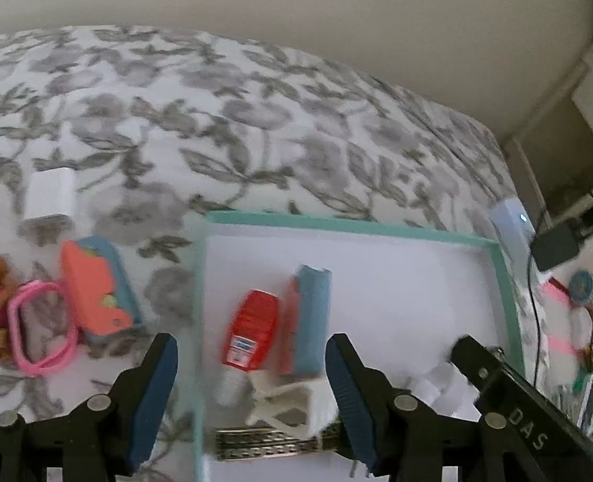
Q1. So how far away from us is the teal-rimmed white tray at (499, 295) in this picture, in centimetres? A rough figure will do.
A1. about 29 centimetres

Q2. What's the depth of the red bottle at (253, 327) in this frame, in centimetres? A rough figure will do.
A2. about 19 centimetres

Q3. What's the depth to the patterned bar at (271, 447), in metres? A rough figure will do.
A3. about 0.16 metres

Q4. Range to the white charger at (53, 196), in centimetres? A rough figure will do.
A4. about 18 centimetres

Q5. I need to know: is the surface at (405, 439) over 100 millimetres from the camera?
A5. no

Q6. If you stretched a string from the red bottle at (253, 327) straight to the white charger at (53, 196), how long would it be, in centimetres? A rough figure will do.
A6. about 17 centimetres

